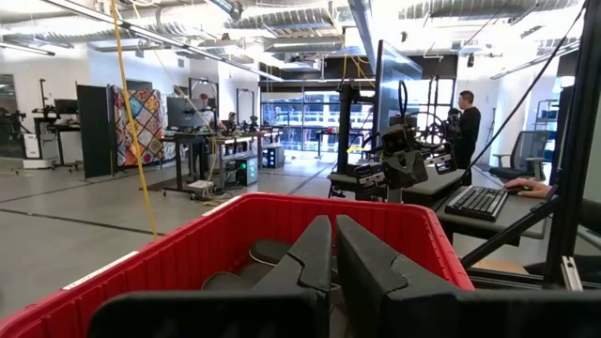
Prompt: Estimate the camera's range to pixel 6,207. Tell me briefly.
Response: Estimated at 4.08 meters.

Prompt: depth from camera for pixel 205,123
Tell me briefly.
Response: Roughly 4.73 meters from the viewpoint.

Prompt: How far off is pixel 254,245 from whoever took this picture? Answer in a sentence.
Response: The camera is 0.66 meters from pixel 254,245.

Prompt: camera distance: pixel 35,92 less than pixel 377,289?
Response: No.

Prompt: Find how much deeper pixel 65,120 is than pixel 59,268 in this image. Tell me briefly.
Response: 3.61 meters, approximately.

